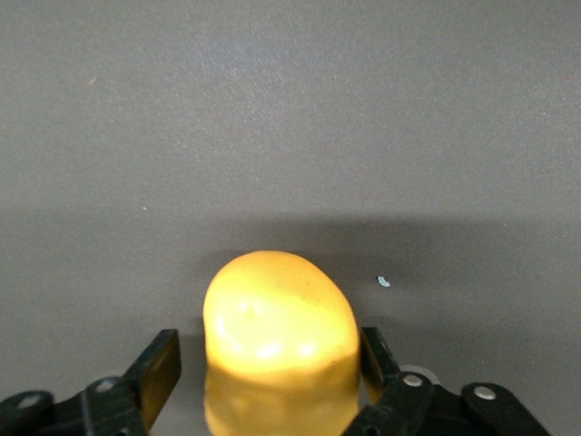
1. Looking at this photo, what's the depth of the spot at pixel 445,306? Tell me briefly.
16.9 centimeters from the camera.
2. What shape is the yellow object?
Oblong with a rounded top
3. What's the z-distance of the spot at pixel 338,58 from the camera? Answer in a sentence.
It's roughly 15.6 centimeters from the lens.
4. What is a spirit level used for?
A spirit level is used to check whether a surface is perfectly horizontal or vertical.
5. Is the spot at pixel 126,135 located more distant from the camera compared to the spot at 277,309? (Y/N)
Y
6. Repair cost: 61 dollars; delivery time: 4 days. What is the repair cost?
The repair cost is 61 dollars.
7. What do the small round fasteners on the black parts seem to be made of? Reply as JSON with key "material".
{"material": "metal"}
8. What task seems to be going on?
A gripper seems to be grasping or holding a smooth yellow object.
